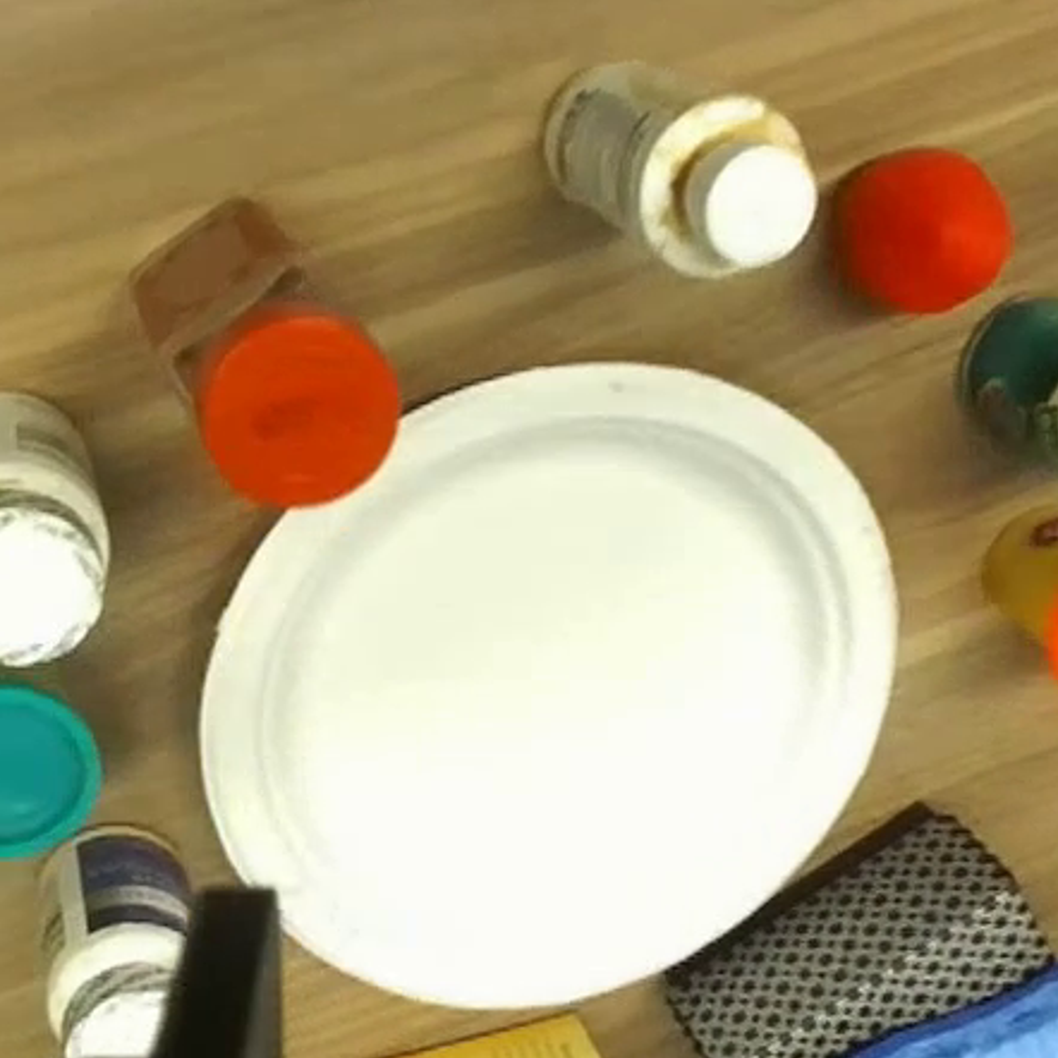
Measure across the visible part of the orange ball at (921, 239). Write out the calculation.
True span ≈ 4.3 cm
Opposite edges: (921, 149), (921, 314)
Span in the image = 314 - 149 = 165 px
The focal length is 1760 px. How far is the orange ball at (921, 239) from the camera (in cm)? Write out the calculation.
Depth = focal length * true span / span in the image = 1760 * 4.3 / 165 = 45.9 cm
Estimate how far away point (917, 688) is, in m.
0.581
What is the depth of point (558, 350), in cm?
49.8
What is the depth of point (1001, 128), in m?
0.499
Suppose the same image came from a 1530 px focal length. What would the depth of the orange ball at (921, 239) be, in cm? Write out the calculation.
Depth = focal length * true span / span in the image = 1530 * 4.3 / 165 = 39.9 cm
